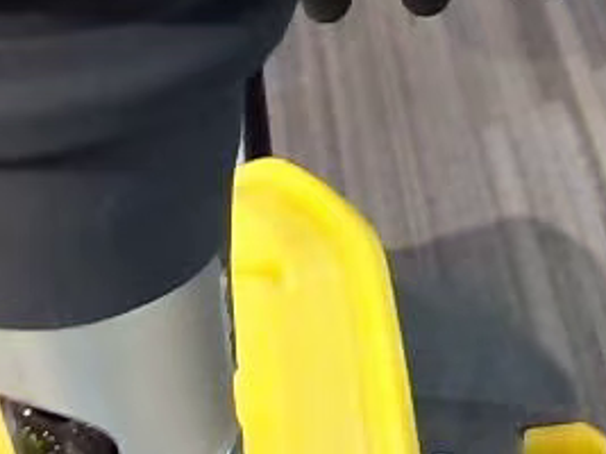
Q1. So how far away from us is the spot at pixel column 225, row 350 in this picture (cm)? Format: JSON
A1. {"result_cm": 7.4}

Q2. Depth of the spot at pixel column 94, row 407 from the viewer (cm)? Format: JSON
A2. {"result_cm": 6.8}

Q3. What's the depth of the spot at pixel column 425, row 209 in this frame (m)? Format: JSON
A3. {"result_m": 0.719}

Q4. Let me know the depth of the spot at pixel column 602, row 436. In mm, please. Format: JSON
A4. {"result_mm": 537}

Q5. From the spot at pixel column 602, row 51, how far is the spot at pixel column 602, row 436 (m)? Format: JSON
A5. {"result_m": 0.353}

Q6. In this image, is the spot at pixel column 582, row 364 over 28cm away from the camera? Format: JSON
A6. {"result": true}

